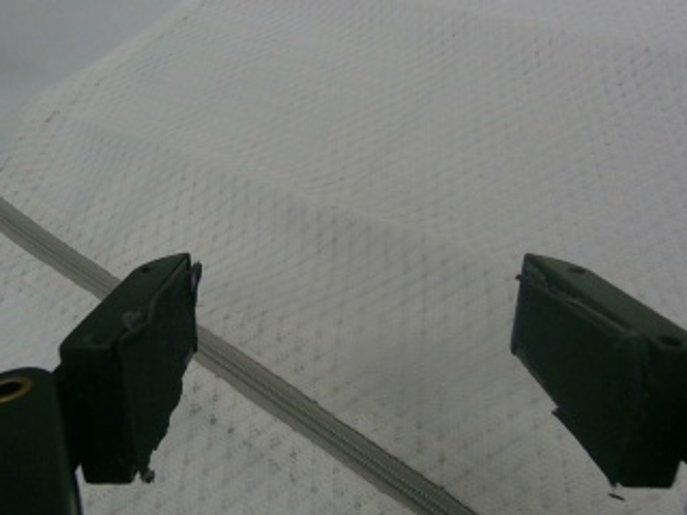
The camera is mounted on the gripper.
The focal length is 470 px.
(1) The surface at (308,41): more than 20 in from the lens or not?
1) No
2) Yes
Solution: 1)
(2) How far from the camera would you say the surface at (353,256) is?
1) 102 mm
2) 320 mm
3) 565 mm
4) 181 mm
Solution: 4)
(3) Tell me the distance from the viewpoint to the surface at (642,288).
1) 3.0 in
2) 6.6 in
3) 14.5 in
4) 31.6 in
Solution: 2)
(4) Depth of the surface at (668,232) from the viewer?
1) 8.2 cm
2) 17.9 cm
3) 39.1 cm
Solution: 2)
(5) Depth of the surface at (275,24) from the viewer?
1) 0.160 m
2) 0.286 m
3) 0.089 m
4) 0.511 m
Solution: 2)
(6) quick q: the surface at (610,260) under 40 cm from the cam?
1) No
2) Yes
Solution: 2)
